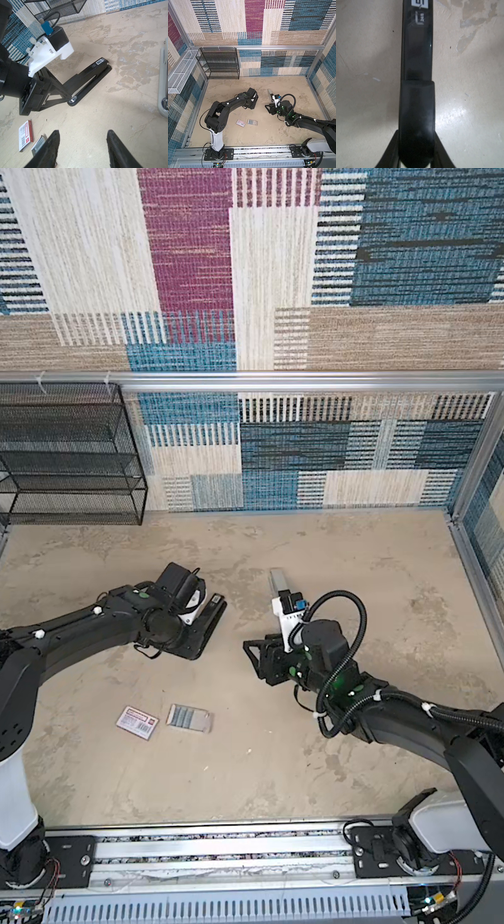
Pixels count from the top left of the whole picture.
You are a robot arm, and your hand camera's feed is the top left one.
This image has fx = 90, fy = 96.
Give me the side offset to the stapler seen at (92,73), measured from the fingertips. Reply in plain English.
Roughly 2.7 centimeters right.
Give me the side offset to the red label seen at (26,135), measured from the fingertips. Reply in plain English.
Roughly 16.1 centimeters left.
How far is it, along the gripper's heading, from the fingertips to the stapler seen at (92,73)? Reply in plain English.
16.2 centimeters ahead.
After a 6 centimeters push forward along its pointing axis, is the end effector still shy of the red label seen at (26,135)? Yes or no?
Yes.
